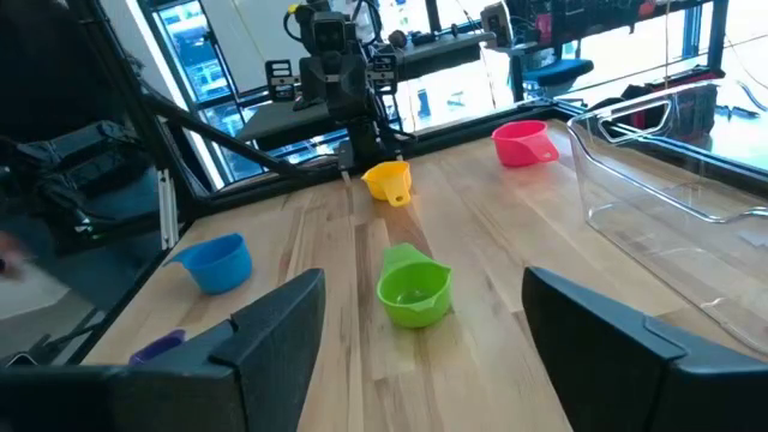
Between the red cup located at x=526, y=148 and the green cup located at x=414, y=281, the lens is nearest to the green cup.
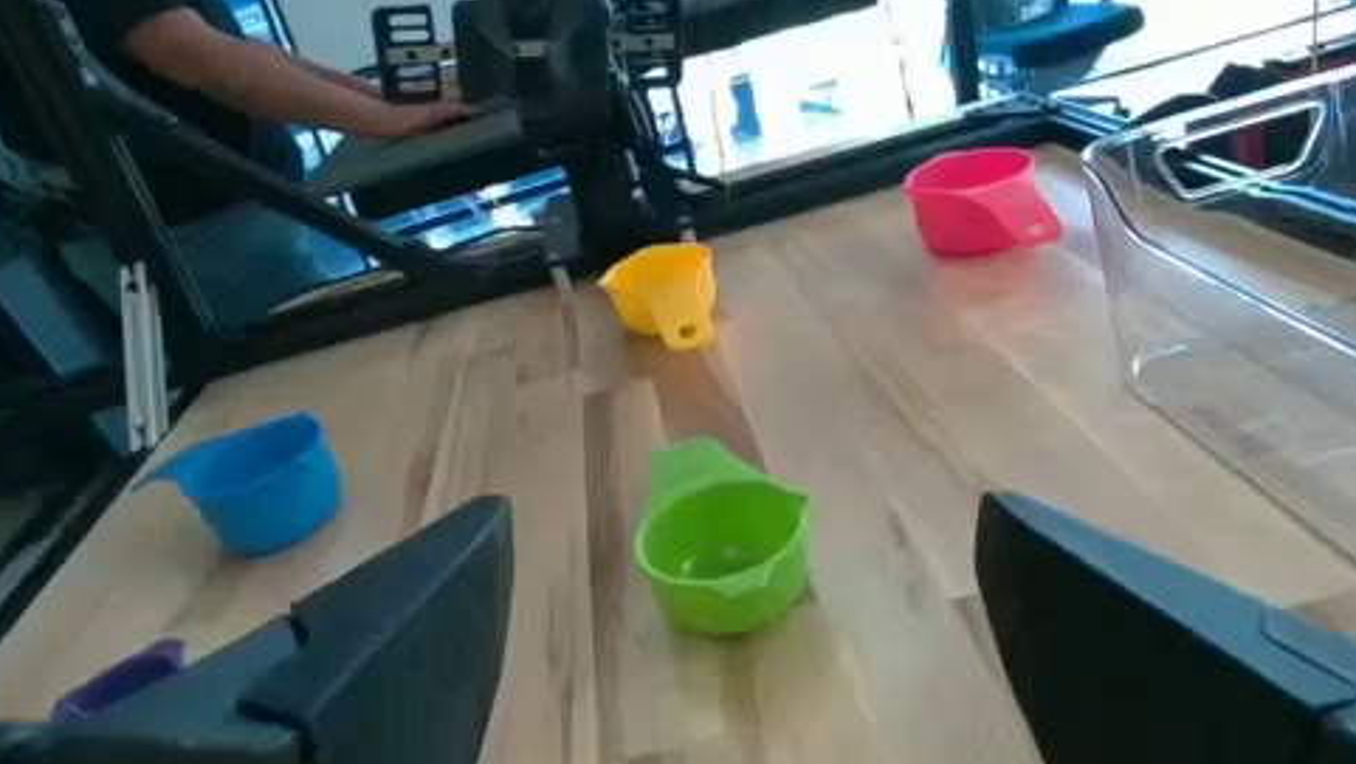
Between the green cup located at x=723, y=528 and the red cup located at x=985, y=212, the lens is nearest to the green cup.
